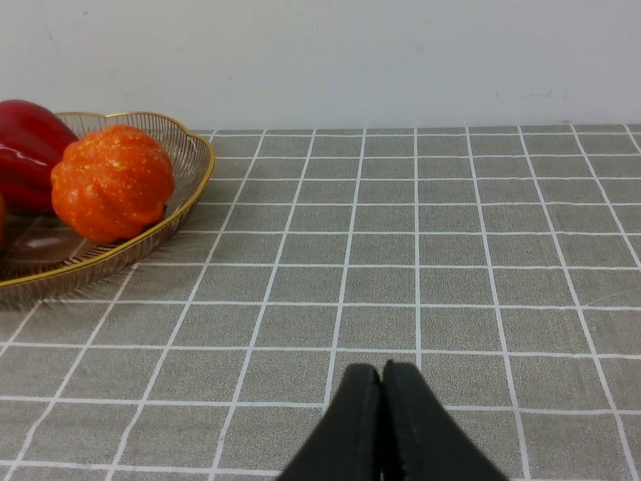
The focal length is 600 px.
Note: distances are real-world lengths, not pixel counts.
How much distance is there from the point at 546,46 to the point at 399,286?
277mm

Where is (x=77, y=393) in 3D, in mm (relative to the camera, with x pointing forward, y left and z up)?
(325, 126, -80)

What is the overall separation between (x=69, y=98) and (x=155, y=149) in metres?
0.225

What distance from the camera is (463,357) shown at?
0.318 metres

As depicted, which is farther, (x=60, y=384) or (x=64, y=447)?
(x=60, y=384)

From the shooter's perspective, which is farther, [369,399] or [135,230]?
[135,230]

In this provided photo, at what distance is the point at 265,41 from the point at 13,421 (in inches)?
14.27

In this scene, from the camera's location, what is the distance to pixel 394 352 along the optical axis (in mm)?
326

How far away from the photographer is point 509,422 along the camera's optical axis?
0.282m

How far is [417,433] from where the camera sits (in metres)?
0.086

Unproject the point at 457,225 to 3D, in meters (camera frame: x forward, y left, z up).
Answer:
(0.422, -0.096, 0.011)

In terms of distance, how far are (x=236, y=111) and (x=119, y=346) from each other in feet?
0.978

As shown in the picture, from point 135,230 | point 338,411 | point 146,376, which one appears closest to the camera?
point 338,411

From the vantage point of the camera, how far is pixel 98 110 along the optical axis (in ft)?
1.981

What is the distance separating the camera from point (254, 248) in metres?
0.421

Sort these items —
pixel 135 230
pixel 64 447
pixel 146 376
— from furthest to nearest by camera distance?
pixel 135 230 → pixel 146 376 → pixel 64 447

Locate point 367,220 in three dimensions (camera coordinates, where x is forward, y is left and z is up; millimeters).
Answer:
(437, -34, 14)

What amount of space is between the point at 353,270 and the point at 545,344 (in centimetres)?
12.7

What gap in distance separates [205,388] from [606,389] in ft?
0.666

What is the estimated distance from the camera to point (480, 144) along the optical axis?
1.719 ft

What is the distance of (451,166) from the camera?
495 millimetres

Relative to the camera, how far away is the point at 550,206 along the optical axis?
0.432 meters

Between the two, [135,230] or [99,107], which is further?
[99,107]
